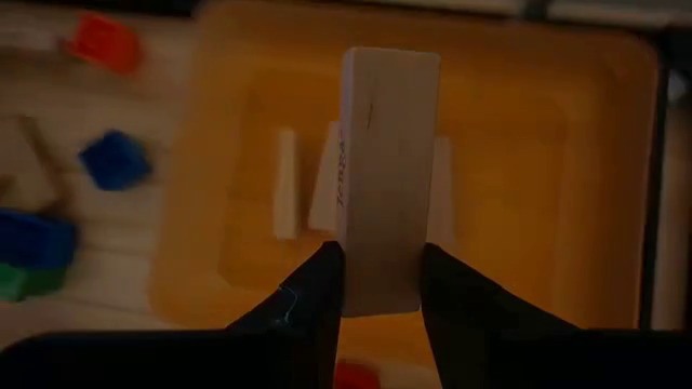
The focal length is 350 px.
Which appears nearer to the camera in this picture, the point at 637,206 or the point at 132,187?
the point at 637,206

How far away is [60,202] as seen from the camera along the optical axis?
0.260 m

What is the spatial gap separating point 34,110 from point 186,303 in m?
0.196

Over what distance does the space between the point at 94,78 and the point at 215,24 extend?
0.457 feet

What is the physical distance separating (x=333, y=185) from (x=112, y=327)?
0.197m

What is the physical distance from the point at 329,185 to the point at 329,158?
18 mm

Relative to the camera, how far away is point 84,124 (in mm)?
270

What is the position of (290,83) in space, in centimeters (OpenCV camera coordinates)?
(-4.4, -8.3, 26.0)

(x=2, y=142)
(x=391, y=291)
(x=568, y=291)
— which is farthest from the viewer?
(x=2, y=142)

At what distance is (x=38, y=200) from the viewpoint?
252 millimetres

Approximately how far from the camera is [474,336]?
0.068 m

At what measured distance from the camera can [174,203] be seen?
26.0cm

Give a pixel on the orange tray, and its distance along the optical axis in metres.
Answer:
(541, 162), 0.242 metres

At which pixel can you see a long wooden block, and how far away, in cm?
(388, 177), 9.5 cm

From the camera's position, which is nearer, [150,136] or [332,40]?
[332,40]

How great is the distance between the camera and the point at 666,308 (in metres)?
0.228

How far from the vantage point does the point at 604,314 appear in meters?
0.221

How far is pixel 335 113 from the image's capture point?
0.842 ft

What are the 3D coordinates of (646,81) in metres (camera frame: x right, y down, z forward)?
(0.165, -0.064, 0.193)
